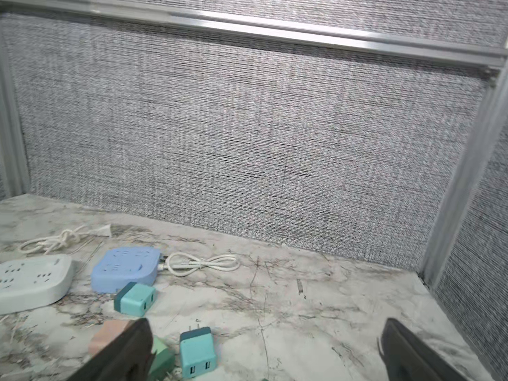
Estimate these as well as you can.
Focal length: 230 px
Prompt: If you swept your gaze across the photo from one side edge to the other, which edge, left or right, should you start from to reach the white power strip at (26, 283) as early as possible? Return JSON.
Response: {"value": "left"}

Prompt: If I exchange the positions of the white power strip at (26, 283) and the teal plug at (196, 341), which way does the white power strip at (26, 283) travel in this photo, left or right? Return JSON.
Response: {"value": "right"}

